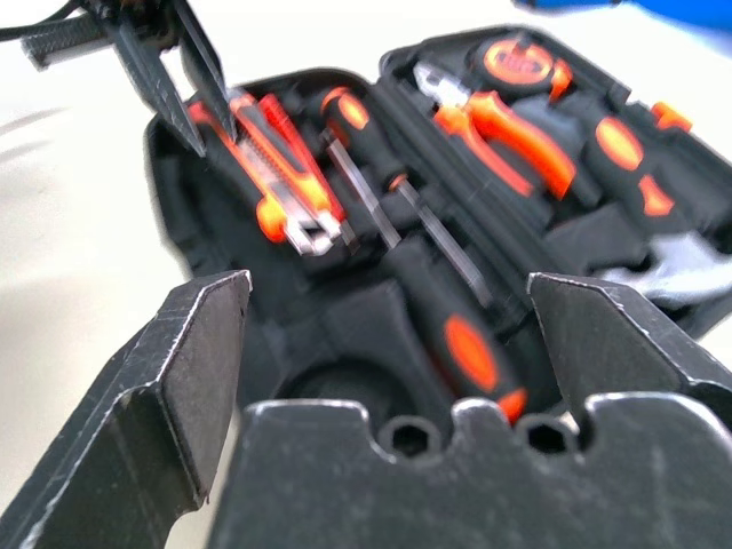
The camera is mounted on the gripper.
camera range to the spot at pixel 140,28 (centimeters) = 18.5
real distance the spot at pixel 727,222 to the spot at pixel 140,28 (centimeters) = 25.1
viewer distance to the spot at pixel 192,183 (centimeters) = 18.6
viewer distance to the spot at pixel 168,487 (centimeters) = 6.2
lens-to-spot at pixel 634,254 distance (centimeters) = 16.4
